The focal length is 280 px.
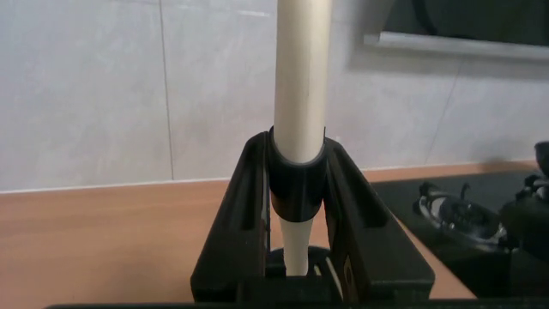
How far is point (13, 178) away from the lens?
1.960 feet

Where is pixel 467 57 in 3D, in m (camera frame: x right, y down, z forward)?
(0.551, -0.290, 0.780)

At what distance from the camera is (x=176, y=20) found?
54.4cm

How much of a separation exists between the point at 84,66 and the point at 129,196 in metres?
0.271

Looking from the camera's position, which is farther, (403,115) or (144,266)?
(403,115)

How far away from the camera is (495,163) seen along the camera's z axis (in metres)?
1.040

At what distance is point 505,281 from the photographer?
0.536 metres

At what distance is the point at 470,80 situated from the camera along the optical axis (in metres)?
0.840

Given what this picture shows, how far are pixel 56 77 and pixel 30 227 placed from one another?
0.280 metres

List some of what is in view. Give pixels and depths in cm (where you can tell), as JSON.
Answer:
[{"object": "handle", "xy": [302, 77]}, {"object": "black cooktop", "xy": [464, 218], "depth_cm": 65.9}]

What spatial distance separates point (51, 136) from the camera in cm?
58.0

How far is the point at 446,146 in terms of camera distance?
3.149 feet

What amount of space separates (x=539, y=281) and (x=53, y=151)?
103.2 centimetres

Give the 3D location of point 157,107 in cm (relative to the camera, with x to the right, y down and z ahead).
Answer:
(-25.5, -11.4, 61.4)

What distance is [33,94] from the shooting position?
53.5 cm

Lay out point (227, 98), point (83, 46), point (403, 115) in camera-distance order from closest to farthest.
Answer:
point (83, 46), point (227, 98), point (403, 115)

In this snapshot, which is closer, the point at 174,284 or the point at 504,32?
the point at 174,284

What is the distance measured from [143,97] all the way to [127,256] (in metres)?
0.325
